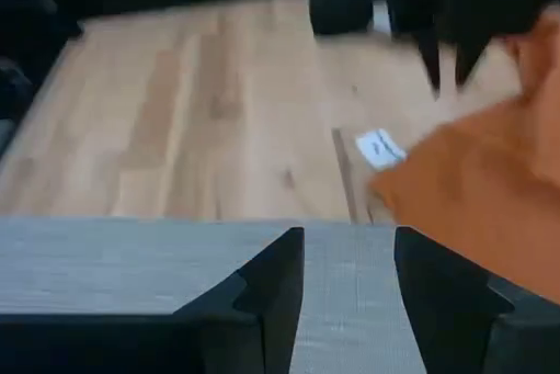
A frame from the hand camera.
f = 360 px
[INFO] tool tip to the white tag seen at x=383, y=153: 26 centimetres.
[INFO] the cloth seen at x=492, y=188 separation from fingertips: 25 centimetres.
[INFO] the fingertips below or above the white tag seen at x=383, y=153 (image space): Below.
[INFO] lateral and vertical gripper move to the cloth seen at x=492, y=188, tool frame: Right by 15 centimetres; down by 6 centimetres.
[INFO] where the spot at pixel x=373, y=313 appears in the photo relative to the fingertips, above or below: Below.
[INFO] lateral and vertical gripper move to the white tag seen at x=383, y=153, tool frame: Right by 6 centimetres; down by 4 centimetres.
